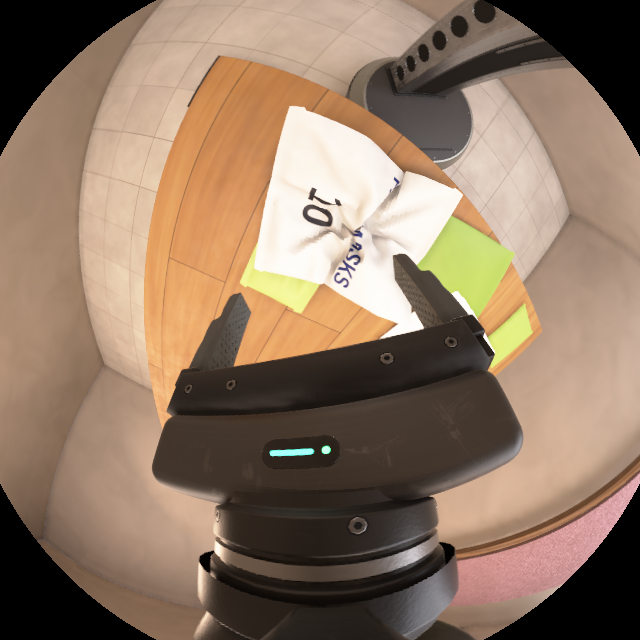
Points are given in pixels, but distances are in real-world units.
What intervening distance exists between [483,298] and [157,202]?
75.6 cm

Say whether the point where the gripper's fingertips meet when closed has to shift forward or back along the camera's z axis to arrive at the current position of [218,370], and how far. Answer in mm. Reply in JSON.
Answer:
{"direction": "back", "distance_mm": 78}

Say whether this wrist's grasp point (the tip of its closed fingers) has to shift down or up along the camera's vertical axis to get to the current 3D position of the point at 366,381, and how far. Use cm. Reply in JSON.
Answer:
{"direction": "down", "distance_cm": 4.2}

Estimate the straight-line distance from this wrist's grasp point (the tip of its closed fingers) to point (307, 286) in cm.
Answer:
25.3

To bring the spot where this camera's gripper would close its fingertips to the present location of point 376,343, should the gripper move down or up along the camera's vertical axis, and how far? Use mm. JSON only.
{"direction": "down", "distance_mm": 32}

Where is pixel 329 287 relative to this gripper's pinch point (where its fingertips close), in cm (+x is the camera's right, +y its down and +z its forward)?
(2.1, -3.9, 27.6)

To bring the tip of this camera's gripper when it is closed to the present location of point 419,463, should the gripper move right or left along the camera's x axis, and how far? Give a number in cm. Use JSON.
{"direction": "right", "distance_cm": 2.3}

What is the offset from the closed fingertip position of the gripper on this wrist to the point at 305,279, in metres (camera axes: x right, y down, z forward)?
(-0.024, -0.048, 0.236)

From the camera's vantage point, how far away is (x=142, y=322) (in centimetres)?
136.1

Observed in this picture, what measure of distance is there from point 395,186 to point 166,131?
121.9 cm

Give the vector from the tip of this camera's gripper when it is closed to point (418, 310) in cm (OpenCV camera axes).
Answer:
(5.5, 2.0, -4.2)

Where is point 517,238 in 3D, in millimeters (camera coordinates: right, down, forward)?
(1390, -574, 995)

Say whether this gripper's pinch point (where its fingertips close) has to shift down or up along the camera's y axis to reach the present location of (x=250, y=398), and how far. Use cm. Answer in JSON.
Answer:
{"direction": "down", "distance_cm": 4.9}

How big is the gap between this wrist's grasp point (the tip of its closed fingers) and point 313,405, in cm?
10.7

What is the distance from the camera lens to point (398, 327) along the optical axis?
0.49m

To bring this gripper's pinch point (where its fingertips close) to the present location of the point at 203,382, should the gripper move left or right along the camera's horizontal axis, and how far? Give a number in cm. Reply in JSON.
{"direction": "left", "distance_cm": 4.1}

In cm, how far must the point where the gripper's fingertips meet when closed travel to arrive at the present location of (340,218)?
23.1

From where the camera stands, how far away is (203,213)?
1.037 ft

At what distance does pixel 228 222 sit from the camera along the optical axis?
33.3 centimetres

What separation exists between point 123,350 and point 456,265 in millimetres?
2647
